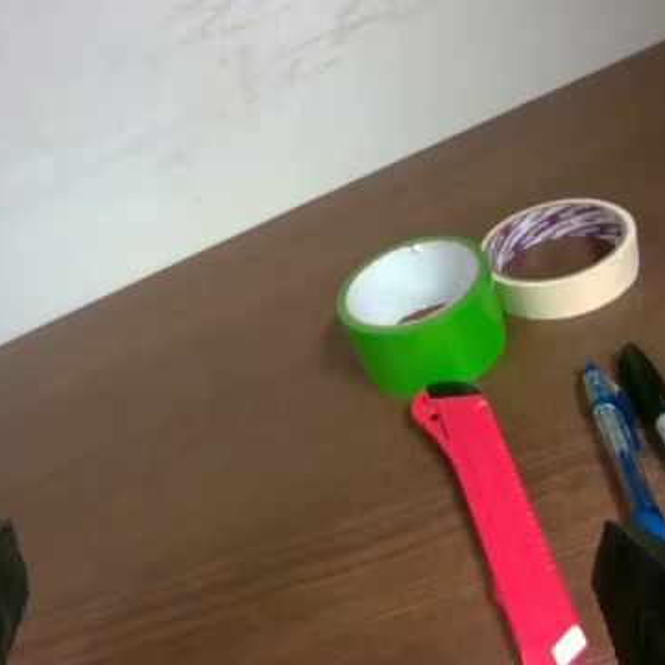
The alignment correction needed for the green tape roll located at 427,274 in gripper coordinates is 6.9 cm to the right and 5.3 cm down.
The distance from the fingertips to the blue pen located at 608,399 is 23.0 cm.
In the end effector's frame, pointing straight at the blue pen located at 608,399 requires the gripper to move down.
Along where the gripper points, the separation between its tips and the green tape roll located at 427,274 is 28.6 cm.
